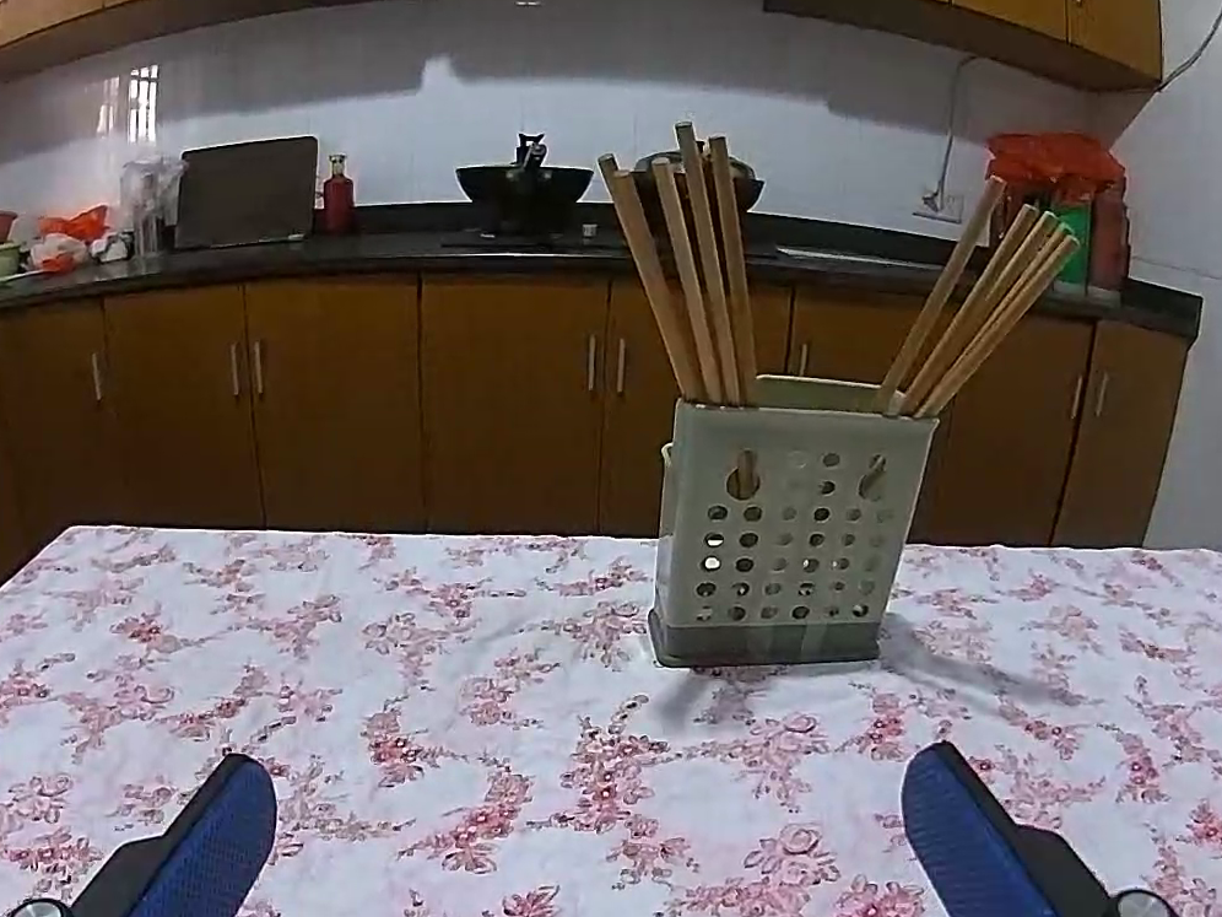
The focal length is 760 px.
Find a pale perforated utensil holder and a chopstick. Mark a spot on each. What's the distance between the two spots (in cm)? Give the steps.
Pale perforated utensil holder: pixel (787, 497), depth ≈ 36.6 cm
Chopstick: pixel (623, 192), depth ≈ 27.3 cm
Offset in the image plane ≈ 14.2 cm
Depth offset = 36.6 - 27.3 = 9.3 cm
Total distance = sqrt(offset in the image plane^2 + depth offset^2) = sqrt(14.2^2 + 9.3^2) = 17.0 cm
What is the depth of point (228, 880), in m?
0.092
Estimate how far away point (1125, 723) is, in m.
0.345
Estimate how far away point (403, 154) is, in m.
1.834
